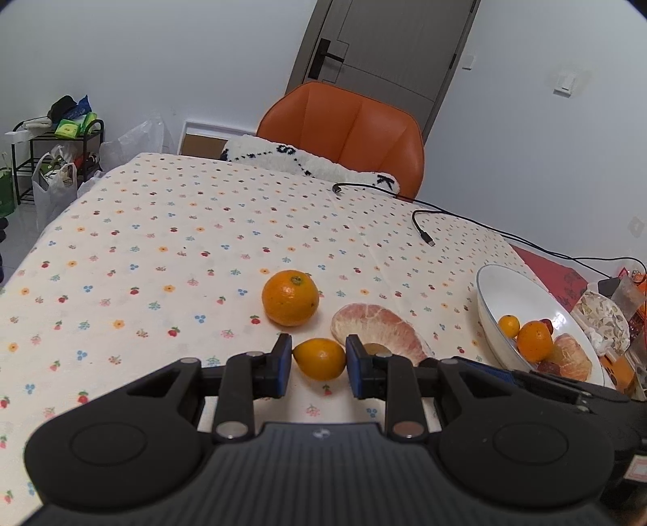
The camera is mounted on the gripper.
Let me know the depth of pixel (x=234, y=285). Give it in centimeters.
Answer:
22.3 cm
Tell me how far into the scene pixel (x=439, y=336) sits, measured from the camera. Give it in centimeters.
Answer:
24.8 cm
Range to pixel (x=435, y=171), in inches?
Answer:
61.5 in
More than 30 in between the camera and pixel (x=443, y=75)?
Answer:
yes
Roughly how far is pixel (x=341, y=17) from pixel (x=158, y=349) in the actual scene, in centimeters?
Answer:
169.4 cm
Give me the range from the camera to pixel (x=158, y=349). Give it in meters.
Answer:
0.156 m
